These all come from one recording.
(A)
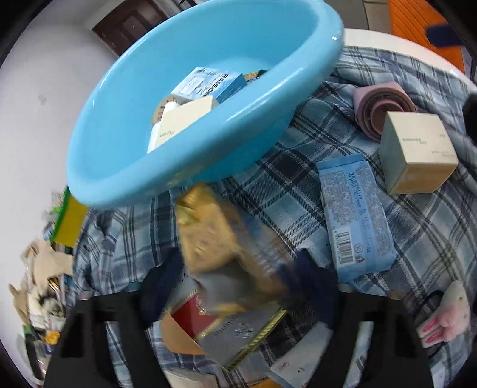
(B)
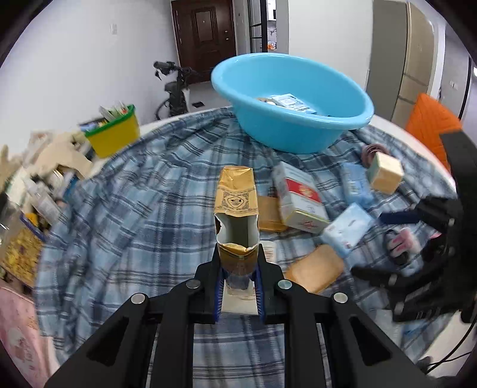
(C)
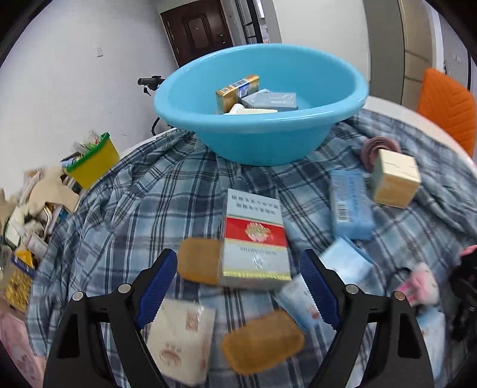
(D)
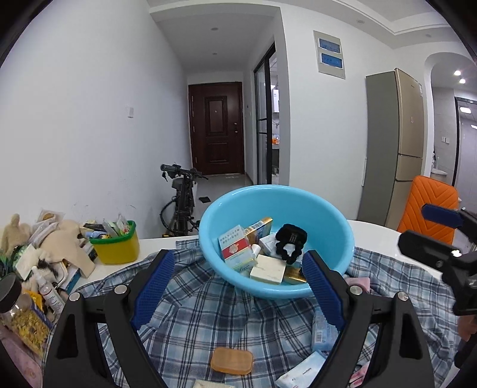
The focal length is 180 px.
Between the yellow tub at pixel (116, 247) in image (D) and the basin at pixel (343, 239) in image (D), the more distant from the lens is the yellow tub.
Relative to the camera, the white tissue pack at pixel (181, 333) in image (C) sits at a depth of 114mm.
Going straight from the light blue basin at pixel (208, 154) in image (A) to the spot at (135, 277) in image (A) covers 181mm.
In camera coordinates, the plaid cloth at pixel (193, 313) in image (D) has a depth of 276mm.
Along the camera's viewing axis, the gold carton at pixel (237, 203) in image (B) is 88mm out.
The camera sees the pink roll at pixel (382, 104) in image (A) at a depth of 96mm.
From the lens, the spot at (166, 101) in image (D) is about 1966mm away.
